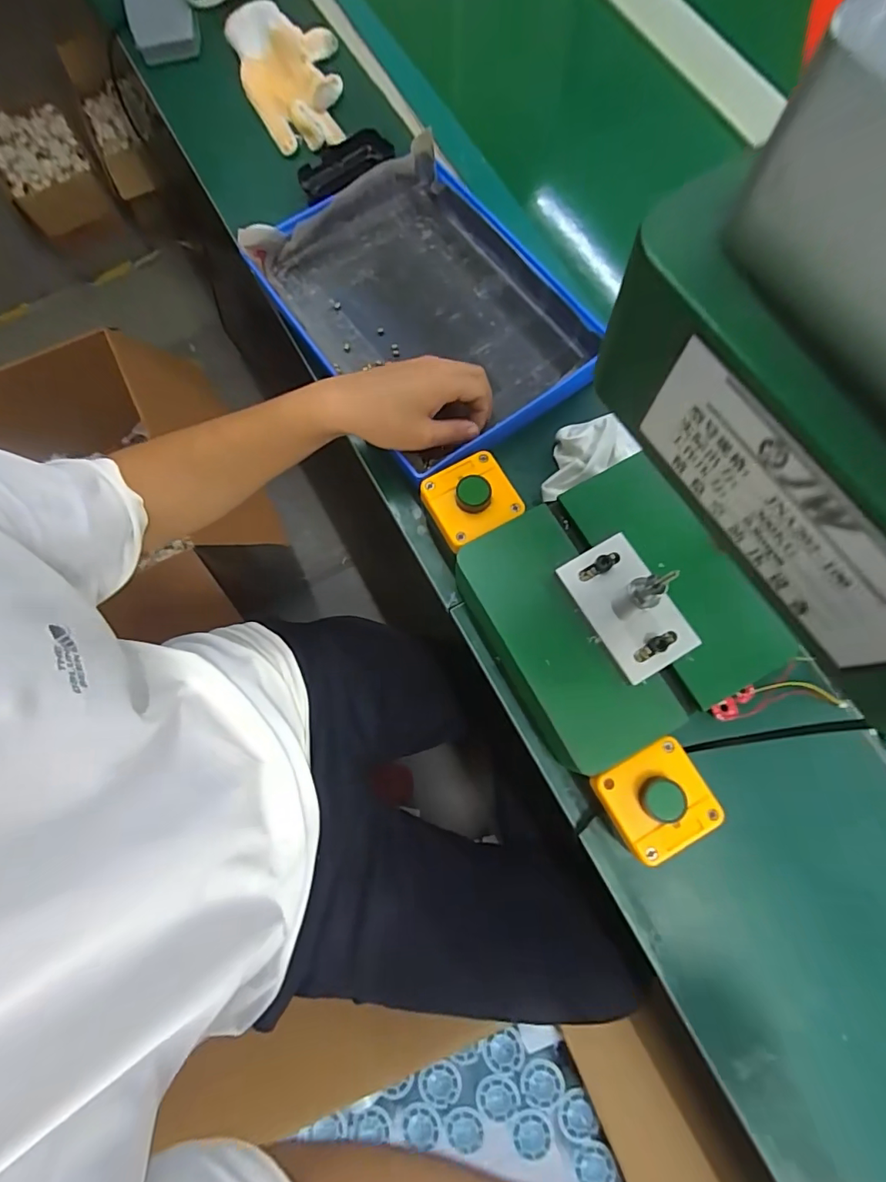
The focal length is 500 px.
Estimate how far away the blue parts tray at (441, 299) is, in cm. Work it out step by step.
Endpoints: (337, 193), (522, 426)
True size ≈ 29.8 cm
Size in the image = √((522 − 337)² + (426 − 193)²) = 298 px
Distance = focal length × true size ÷ size in the image = 500 × 29.8 ÷ 298 = 50.0 cm
